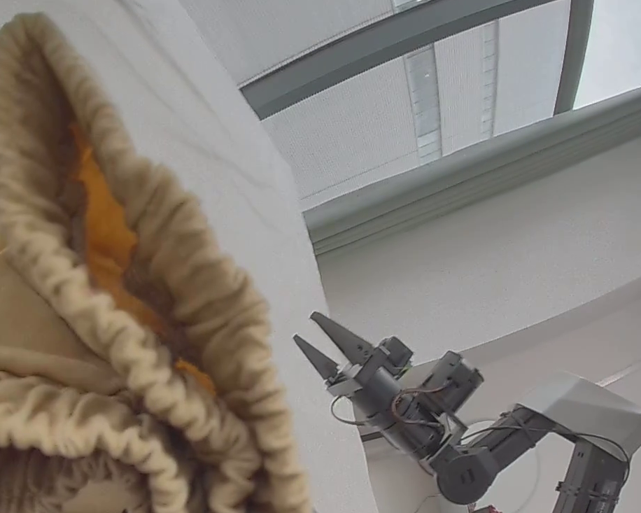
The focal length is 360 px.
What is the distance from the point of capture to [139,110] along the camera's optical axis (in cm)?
38.5

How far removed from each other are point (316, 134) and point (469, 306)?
1.214 metres

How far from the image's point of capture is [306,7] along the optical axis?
118.0cm

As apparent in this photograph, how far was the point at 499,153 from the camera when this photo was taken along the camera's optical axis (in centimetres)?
184.9

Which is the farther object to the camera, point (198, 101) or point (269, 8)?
point (269, 8)

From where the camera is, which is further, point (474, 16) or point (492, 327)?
point (492, 327)

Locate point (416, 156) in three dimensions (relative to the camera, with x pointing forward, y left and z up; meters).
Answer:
(1.859, -0.495, 0.500)

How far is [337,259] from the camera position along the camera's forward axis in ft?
7.292

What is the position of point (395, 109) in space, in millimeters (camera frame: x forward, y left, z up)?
(1568, -347, 631)

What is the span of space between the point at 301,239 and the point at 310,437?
71.9cm

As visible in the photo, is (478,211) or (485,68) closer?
(485,68)

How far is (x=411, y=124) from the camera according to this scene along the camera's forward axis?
166.8 cm

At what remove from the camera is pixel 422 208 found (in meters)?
2.058

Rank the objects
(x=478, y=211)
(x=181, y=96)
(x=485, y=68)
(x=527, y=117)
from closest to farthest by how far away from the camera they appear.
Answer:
(x=181, y=96), (x=485, y=68), (x=527, y=117), (x=478, y=211)

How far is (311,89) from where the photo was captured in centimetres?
135.1

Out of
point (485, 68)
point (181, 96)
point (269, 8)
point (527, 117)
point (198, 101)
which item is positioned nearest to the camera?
point (181, 96)

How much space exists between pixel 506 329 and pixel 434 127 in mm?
1086

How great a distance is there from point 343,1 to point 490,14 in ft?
1.891

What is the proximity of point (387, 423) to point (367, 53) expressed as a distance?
4.265ft

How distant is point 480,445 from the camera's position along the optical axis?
0.387 meters

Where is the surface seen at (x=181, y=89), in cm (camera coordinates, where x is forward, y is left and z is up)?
(55.6, 22.2, 29.0)

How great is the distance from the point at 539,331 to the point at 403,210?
1091mm

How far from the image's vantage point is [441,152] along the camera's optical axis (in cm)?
189.2
